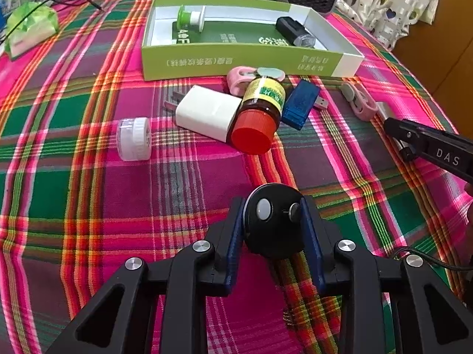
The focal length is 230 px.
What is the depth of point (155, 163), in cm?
13.4
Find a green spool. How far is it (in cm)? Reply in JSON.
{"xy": [189, 17], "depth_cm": 21.9}
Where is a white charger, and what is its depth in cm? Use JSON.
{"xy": [207, 113], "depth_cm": 14.6}
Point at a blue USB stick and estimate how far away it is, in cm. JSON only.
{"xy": [301, 104], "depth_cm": 18.5}
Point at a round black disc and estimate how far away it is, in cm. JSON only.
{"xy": [272, 227], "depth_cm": 10.6}
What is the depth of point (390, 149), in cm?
20.5
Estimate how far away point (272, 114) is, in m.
0.150
